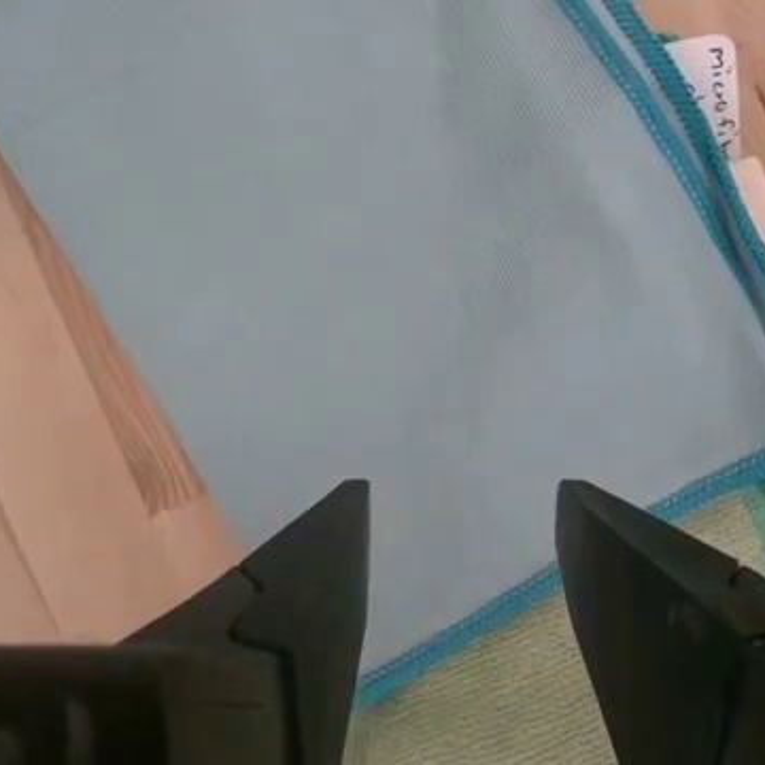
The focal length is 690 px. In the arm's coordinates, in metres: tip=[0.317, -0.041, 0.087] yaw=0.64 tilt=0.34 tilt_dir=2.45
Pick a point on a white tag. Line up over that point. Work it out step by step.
White tag: pixel (715, 117)
Going straight down, the gripper lands at: (459, 442)
Error right in the image ≈ 0.071 m
Error up in the image ≈ 0.092 m
Image right, in the arm's axes = (cos(yaw), sin(yaw)) = (cos(0.64), sin(0.64)) = (0.802, 0.597)
Image up, in the arm's axes = (-sin(yaw), cos(yaw)) = (-0.597, 0.802)
Move = error right · image right + error up · image up = 0.071 · (0.802, 0.597) + 0.092 · (-0.597, 0.802) = (0.002, 0.116) m
New position = tip + move = (0.317, -0.041) + (0.002, 0.116) = (0.319, 0.075) m
Length of the move = √(0.002² + 0.116²) = 0.116 m
Lined up before the move (within 0.02 m)? 0.116 ≥ 0.02, so no
